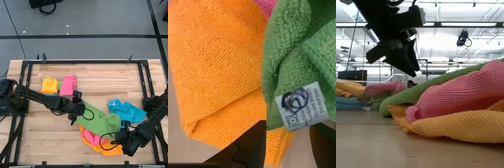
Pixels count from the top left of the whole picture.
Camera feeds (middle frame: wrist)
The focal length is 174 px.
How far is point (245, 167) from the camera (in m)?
0.055
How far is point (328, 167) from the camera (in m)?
0.080
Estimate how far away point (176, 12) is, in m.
0.139
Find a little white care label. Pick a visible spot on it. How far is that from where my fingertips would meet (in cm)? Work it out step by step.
Where the fingertips would meet: at (291, 126), depth ≈ 10.9 cm
Little white care label: at (303, 108), depth ≈ 8.5 cm
Forward = object depth - fingertip depth = 8.5 - 10.9 = -2.4 cm
Right of the fingertips ≈ 0.4 cm
Down from the fingertips ≈ -1.3 cm
Total distance = sqrt(forward^2 + right^2 + down^2) = sqrt((-2.4)^2 + 0.4^2 + (-1.3)^2) = 2.8 cm
